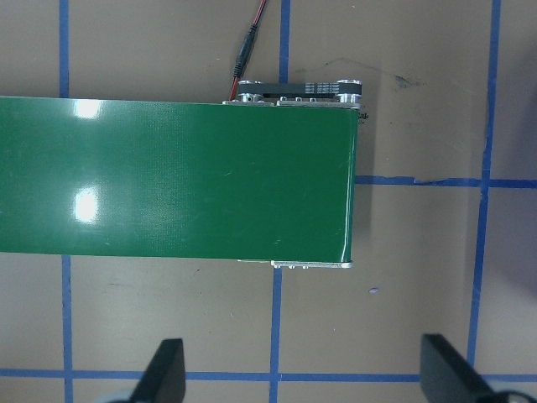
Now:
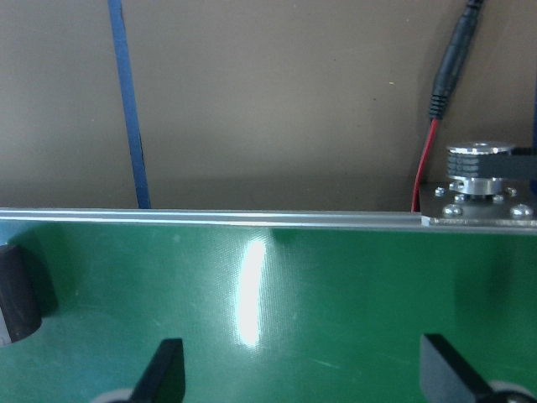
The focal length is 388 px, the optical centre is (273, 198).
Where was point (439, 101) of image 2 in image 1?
[238, 68]
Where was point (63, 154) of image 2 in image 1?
[5, 79]
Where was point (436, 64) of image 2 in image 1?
[238, 52]
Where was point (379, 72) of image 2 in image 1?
[212, 53]
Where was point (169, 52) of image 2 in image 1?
[96, 25]
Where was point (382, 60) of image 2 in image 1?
[213, 47]
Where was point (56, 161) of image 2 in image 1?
out of view
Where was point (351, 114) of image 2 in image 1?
[198, 72]
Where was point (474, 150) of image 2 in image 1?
[246, 81]
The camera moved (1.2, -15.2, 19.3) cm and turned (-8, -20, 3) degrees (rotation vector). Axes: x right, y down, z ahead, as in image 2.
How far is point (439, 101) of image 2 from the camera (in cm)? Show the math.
In image 1: (238, 68)
Lens distortion: small
With the camera's turn undone = (238, 68) rotated by (8, 20, -3) degrees = (369, -2)
Disparity in y = -2 - 101 = -103 px
Pixels from centre = -2 - 198 = -200 px
Depth = (focal length * move down - pixels from centre * move ahead) / disparity = (388 * (-15.2) - (-200) * 19.3) / (-103) = (-5897.6 - (-3860)) / (-103) = -2037.6 / (-103) = 19.8 cm
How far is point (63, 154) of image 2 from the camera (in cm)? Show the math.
In image 1: (5, 79)
Lens distortion: small
With the camera's turn undone = (5, 79) rotated by (8, 20, -3) degrees = (158, 50)
Disparity in y = 50 - 154 = -104 px
Pixels from centre = 50 - 198 = -148 px
Depth = (focal length * move down - pixels from centre * move ahead) / disparity = (388 * (-15.2) - (-148) * 19.3) / (-104) = (-5897.6 - (-2856.4)) / (-104) = -3041.2 / (-104) = 29.2 cm
